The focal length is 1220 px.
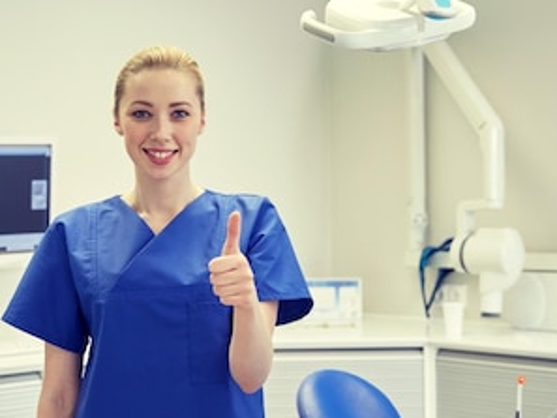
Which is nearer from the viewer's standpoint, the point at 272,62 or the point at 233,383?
the point at 233,383

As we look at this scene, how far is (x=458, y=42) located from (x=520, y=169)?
0.51m

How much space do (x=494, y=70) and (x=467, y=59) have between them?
121 mm

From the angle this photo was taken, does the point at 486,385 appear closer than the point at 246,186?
Yes

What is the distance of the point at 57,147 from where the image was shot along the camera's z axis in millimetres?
3596

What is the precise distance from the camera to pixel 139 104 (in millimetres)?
1929

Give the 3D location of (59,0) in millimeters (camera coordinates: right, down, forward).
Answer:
(-669, -635, 3754)

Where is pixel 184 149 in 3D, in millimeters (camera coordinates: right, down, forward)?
(-150, -96, 1954)

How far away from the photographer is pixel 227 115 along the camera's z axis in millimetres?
4180

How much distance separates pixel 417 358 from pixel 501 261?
14.9 inches

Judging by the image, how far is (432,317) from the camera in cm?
408

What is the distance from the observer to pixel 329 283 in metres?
3.85

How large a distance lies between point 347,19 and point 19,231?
184cm

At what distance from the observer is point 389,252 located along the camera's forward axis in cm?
430

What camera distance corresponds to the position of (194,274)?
195cm

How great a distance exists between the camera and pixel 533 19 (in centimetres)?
380

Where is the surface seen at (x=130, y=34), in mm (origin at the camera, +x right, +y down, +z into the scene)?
(-474, -558, 3927)

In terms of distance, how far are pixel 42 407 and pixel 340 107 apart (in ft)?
8.82

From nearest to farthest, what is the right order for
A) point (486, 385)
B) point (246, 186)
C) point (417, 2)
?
point (417, 2)
point (486, 385)
point (246, 186)

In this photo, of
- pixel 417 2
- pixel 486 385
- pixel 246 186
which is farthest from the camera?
pixel 246 186

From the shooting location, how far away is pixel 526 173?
3.83m

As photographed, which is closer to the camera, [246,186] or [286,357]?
[286,357]

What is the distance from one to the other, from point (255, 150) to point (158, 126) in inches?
92.5
